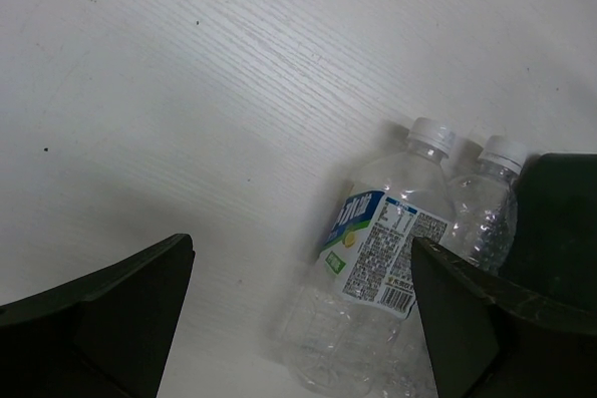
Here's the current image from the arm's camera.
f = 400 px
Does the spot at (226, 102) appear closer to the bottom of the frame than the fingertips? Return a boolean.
False

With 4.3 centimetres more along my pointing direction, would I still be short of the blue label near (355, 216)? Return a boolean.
True

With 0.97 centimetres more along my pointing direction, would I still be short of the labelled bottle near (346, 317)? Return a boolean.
True

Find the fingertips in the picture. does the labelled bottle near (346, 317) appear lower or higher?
Lower

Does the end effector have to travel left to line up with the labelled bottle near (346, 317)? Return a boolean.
False

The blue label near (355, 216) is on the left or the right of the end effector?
right

